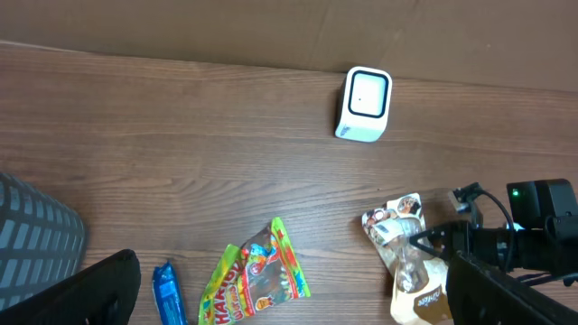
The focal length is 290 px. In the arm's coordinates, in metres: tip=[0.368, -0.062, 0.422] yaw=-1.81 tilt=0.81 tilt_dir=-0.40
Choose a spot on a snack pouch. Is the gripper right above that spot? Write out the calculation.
Snack pouch: at (257, 279)
Spot straight below the gripper: (247, 267)
Error right in the image ≈ 0.016 m
Error up in the image ≈ -0.017 m
Image right, in the arm's axes = (cos(yaw), sin(yaw)) = (cos(-1.81), sin(-1.81)) = (-0.237, -0.972)
Image up, in the arm's axes = (-sin(yaw), cos(yaw)) = (0.972, -0.237)
Move = error right × image right + error up × image up = 0.016 × (-0.237, -0.972) + (-0.017) × (0.972, -0.237) = (-0.020, -0.012) m
Target = tip + move = (0.368, -0.062) + (-0.020, -0.012) = (0.348, -0.074) m
Length of the move = √((-0.020)² + (-0.012)²) = 0.023 m
Lined up (within 0.02 m)? 0.023 ≥ 0.02, so no
